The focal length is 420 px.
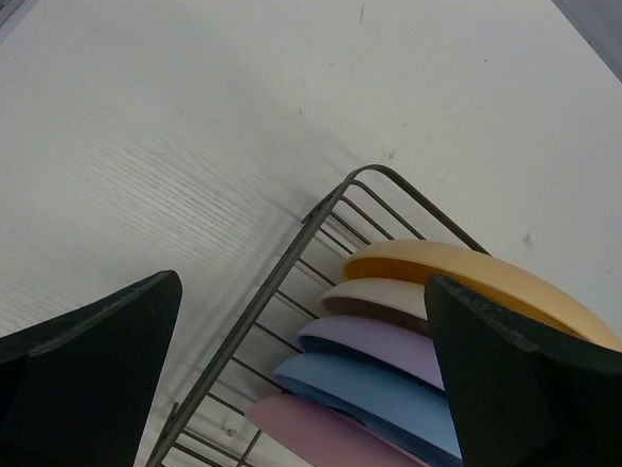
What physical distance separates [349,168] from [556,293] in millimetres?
208

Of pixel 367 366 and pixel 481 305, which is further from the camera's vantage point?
pixel 367 366

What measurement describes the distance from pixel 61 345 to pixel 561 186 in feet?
1.69

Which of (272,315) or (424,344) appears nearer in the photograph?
(424,344)

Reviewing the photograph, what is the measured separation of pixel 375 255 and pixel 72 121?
0.758 ft

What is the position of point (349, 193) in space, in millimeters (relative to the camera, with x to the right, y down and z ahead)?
(34, -35, 370)

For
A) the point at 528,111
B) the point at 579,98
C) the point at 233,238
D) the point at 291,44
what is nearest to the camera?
the point at 233,238

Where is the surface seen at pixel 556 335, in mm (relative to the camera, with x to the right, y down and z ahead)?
(52, 22, 87)

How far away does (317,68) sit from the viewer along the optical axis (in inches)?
14.22

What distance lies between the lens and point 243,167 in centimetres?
33.6

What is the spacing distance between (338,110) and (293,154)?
0.06 meters

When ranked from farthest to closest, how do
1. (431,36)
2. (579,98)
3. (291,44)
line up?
(579,98) > (431,36) > (291,44)

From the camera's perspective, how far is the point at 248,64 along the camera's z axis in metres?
0.34

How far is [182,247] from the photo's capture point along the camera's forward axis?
1.041 feet

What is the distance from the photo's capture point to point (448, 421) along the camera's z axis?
0.599ft

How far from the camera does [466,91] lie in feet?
1.38

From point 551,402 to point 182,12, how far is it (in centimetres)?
35.2

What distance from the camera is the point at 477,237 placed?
0.42 metres

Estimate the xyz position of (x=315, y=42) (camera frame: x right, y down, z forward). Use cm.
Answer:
(0.4, -16.7, 36.1)

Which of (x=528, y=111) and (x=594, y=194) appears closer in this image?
(x=528, y=111)

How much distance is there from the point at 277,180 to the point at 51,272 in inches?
6.95

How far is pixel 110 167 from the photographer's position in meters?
0.30

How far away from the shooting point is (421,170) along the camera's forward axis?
1.305 ft
